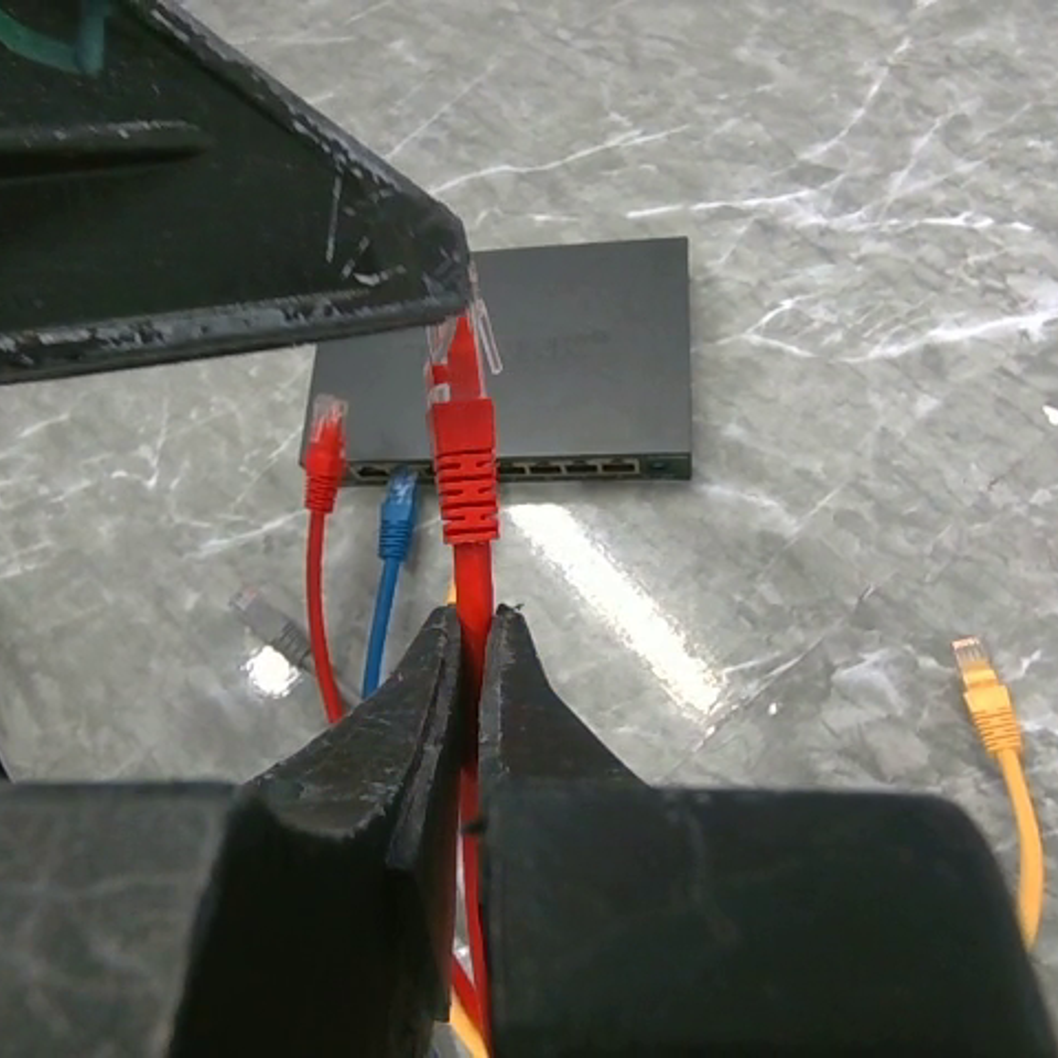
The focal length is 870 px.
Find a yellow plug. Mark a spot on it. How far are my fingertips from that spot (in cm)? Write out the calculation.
Where the fingertips would meet: pixel (476, 631), depth ≈ 14.9 cm
Yellow plug: pixel (988, 699), depth ≈ 28.8 cm
Ahead = object depth - fingertip depth = 28.8 - 14.9 = 13.9 cm
Right of the fingertips ≈ 16.6 cm
Down from the fingertips ≈ 4.0 cm
Total distance = sqrt(ahead^2 + right^2 + down^2) = sqrt(13.9^2 + 16.6^2 + 4.0^2) = 22.0 cm
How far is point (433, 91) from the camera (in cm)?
44.9
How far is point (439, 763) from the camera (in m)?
0.083
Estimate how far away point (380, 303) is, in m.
0.109
